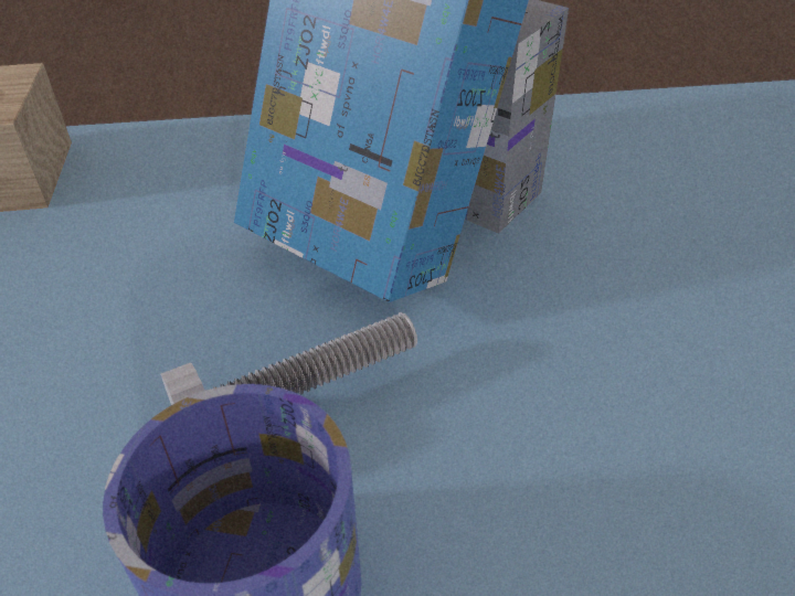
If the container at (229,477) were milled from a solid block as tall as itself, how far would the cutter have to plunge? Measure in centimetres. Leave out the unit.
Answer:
6.1
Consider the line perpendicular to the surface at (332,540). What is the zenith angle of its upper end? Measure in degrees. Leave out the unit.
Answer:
89
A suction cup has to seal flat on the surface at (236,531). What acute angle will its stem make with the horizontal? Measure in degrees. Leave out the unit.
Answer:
90
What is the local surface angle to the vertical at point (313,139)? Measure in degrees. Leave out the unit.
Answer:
24
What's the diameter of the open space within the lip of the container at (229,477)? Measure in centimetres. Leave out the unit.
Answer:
5.9
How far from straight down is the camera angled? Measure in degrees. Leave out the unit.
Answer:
47
